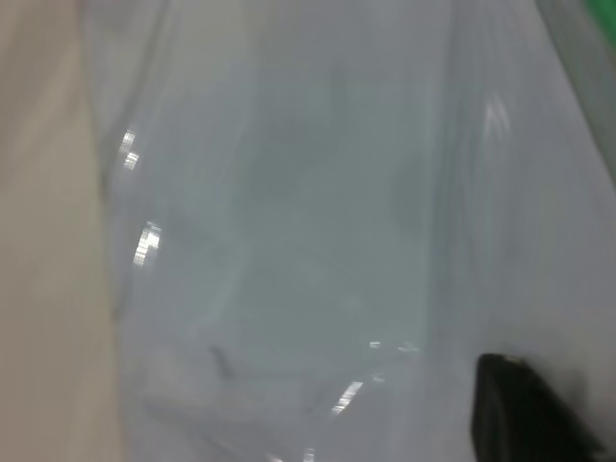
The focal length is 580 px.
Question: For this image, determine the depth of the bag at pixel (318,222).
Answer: Approximately 204 mm.

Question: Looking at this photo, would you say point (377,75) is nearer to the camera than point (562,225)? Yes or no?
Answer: no

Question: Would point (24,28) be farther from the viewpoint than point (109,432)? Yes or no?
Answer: yes

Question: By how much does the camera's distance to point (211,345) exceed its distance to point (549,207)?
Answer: Roughly 75 mm.

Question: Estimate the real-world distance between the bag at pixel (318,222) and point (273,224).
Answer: About 21 mm.

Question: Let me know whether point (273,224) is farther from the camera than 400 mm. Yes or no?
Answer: no

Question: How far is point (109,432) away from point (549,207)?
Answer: It comes to 205 mm.

